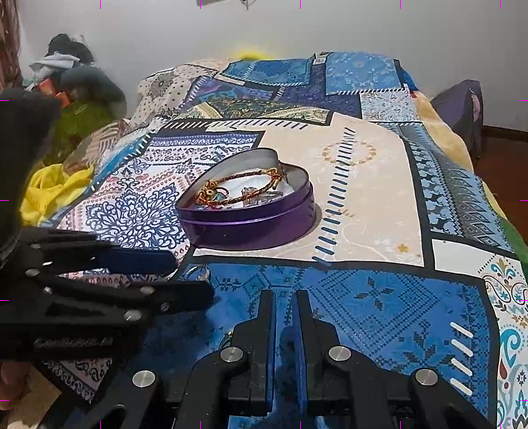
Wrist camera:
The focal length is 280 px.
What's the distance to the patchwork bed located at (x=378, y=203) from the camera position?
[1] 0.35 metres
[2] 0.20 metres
[2]

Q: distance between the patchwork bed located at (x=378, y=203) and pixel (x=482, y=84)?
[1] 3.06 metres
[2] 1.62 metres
[2]

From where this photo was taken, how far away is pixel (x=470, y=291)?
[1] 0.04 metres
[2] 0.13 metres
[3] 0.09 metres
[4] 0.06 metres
[2]

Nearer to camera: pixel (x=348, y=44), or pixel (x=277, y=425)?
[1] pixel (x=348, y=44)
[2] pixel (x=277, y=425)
[2]

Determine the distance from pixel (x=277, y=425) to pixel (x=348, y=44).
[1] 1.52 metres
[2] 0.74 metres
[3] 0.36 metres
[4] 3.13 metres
[1]

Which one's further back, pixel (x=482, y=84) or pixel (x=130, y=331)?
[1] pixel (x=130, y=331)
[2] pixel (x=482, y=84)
[2]

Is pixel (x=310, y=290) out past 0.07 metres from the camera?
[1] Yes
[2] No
[1]

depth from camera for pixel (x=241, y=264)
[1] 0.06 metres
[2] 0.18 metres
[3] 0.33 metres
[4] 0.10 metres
[2]

